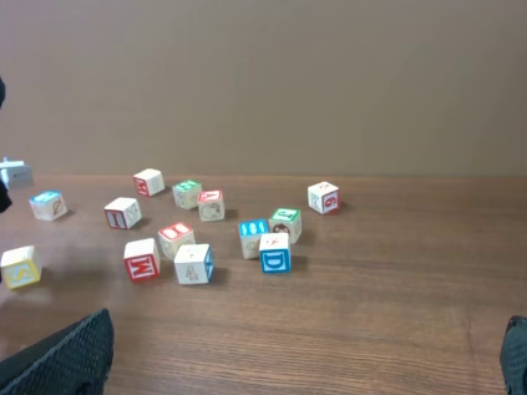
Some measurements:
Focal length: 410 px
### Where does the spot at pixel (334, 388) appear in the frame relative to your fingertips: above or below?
In the frame, the spot at pixel (334, 388) is below the fingertips.

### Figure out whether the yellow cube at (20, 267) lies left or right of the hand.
My answer: left.

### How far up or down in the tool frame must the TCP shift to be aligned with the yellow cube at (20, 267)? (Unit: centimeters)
Go 17.8 centimeters down.

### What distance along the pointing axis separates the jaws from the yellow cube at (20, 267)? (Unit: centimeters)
27.0 centimeters more.

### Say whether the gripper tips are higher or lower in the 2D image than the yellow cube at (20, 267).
The gripper tips are lower in the 2D image.

